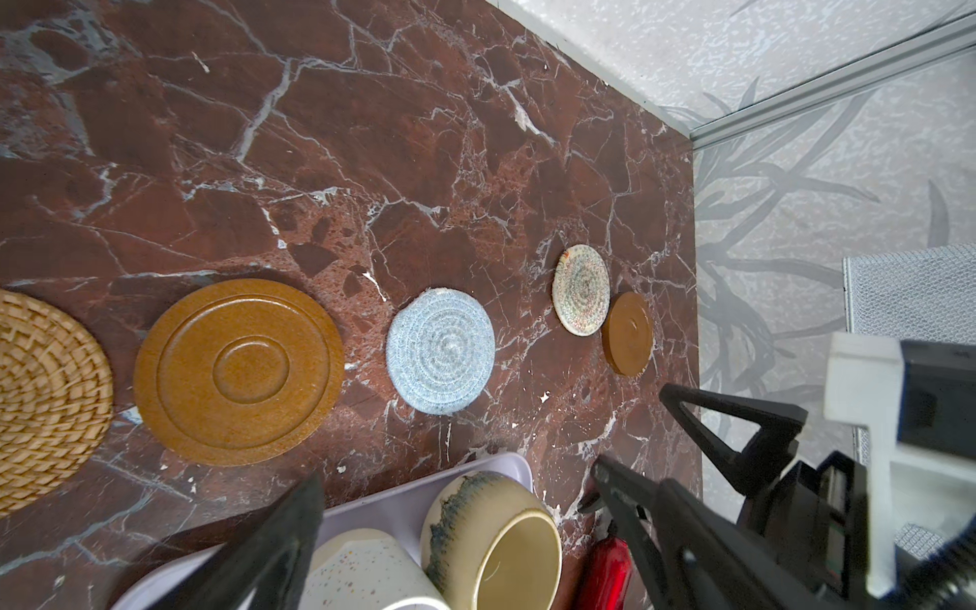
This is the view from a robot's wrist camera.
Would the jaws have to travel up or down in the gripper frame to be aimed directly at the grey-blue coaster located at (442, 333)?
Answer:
down
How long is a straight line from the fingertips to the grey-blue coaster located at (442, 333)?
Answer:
around 21.6cm
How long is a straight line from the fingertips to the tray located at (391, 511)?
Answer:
around 22.3cm
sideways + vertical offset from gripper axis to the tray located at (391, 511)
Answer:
left 7.4cm / down 17.5cm
